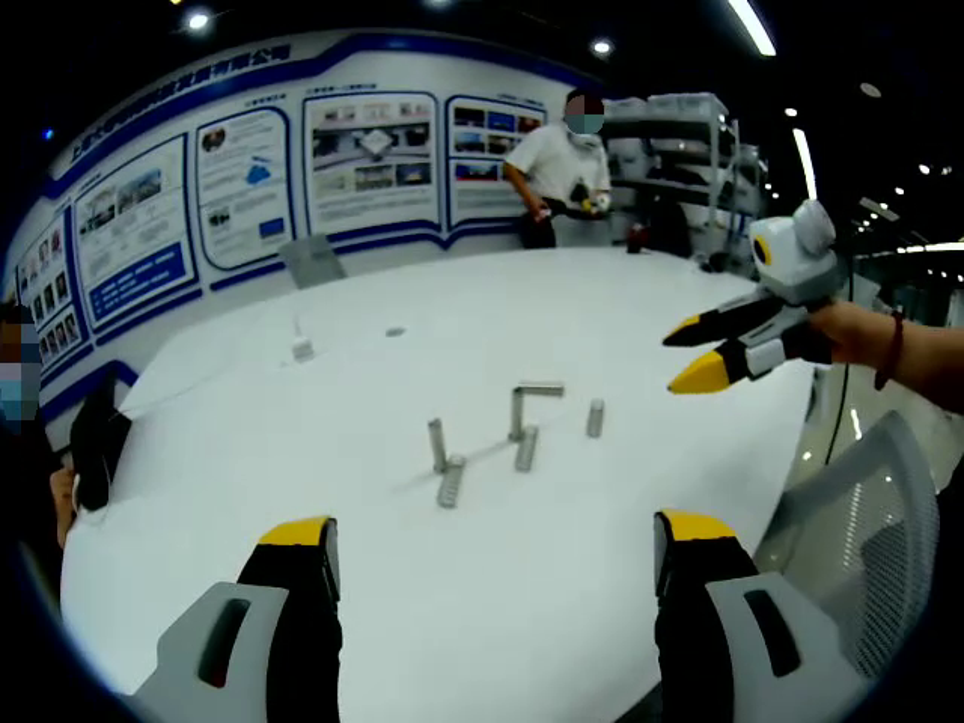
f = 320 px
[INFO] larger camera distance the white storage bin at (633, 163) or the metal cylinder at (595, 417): the white storage bin
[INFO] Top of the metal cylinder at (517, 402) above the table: 6 centimetres
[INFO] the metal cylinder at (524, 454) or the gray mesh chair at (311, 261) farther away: the gray mesh chair
